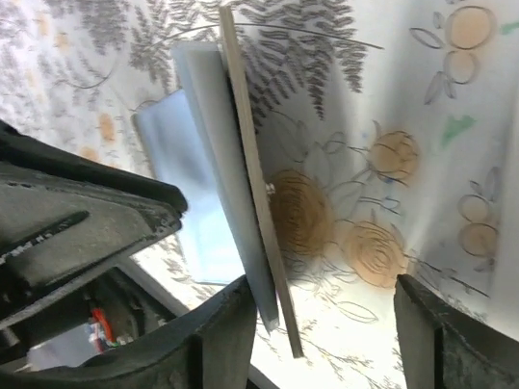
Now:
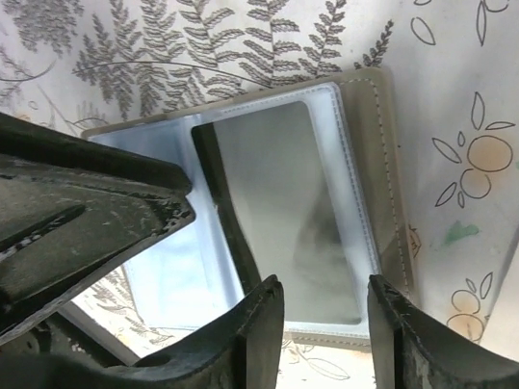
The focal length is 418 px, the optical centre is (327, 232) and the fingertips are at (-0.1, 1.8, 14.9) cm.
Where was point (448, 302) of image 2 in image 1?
[456, 213]
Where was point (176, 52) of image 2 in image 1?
[193, 18]
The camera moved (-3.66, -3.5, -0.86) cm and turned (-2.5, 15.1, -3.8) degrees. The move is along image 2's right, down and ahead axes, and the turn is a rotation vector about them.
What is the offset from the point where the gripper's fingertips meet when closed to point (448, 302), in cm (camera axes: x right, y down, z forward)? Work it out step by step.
Same point in image 1: (456, 213)
Lens distortion: small
With the camera's turn undone = (456, 213) rotated by (2.5, -15.1, 3.8) degrees = (344, 201)
Parallax in x = 344 − 448 = -104 px
Pixels from centre = 344 − 327 = 17 px
Depth = (focal length × move right − pixels from centre × move ahead) ÷ parallax = (418 × (-3.66) − 17 × (-0.86)) ÷ (-104) = (-1529.88 − (-14.62)) ÷ (-104) = -1515.26 ÷ (-104) = 14.6 cm
Right of the camera = (x − centre x) × depth ÷ focal length = (448 − 327) × 14.6 ÷ 418 = 4.2 cm
Down from the camera = (y − centre y) × depth ÷ focal length = (302 − 232) × 14.6 ÷ 418 = 2.4 cm
Offset = (right, down, depth) − fingertips = (4.2, 2.4, 14.6) − (-0.1, 1.8, 14.9) = (4.3, 0.6, -0.3) cm
Between the fingers? maybe
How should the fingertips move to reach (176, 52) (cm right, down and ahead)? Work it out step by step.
Same point in image 1: (193, 18)
Lens distortion: small
With the camera's turn undone = (193, 18) rotated by (2.5, -15.1, 3.8) degrees = (70, -50)
Parallax in x = 70 − 176 = -106 px
Pixels from centre = 70 − 327 = -257 px
Depth = (focal length × move right − pixels from centre × move ahead) ÷ parallax = (418 × (-3.66) − (-257) × (-0.86)) ÷ (-106) = (-1529.88 − 221.02) ÷ (-106) = -1750.9 ÷ (-106) = 16.5 cm
Right of the camera = (x − centre x) × depth ÷ focal length = (176 − 327) × 16.5 ÷ 418 = -6.0 cm
Down from the camera = (y − centre y) × depth ÷ focal length = (52 − 232) × 16.5 ÷ 418 = -7.1 cm
Offset = (right, down, depth) − fingertips = (-6.0, -7.1, 16.5) − (-0.1, 1.8, 14.9) = (-5.9, -8.9, 1.6) cm
Between the fingers? no
